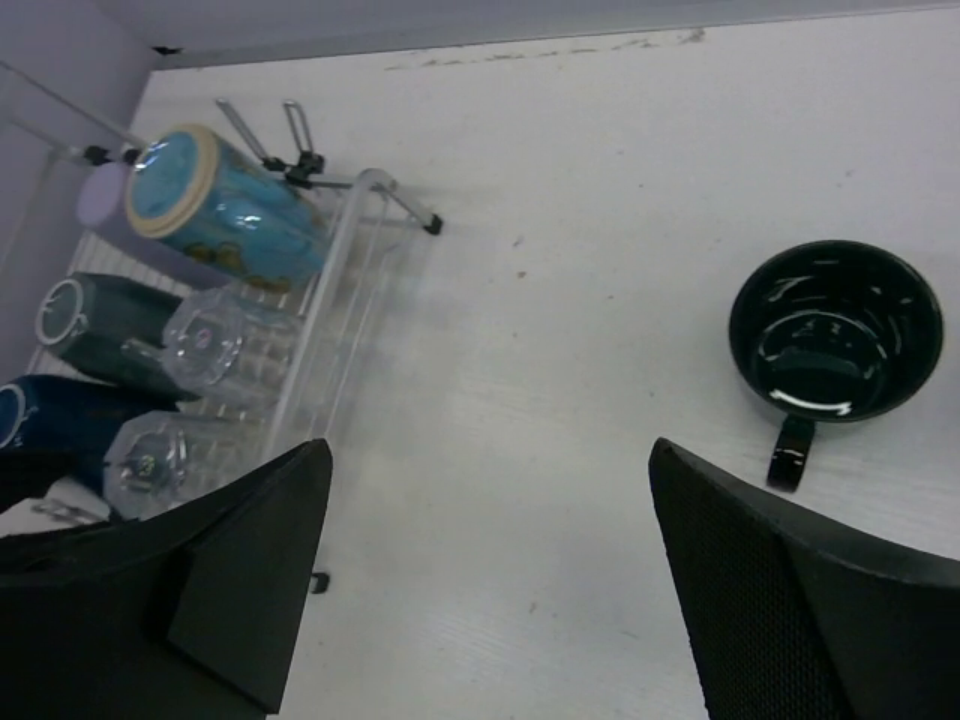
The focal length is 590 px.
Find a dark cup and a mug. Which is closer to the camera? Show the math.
Dark cup: at (834, 321), depth ≈ 31.9 cm
Mug: at (201, 198), depth ≈ 36.6 cm
Depths: 31.9 < 36.6
Answer: dark cup
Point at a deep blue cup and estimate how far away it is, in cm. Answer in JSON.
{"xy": [48, 411], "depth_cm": 39.3}
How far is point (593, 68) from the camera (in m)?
0.46
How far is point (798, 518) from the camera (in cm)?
9.4
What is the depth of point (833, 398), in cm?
32.6
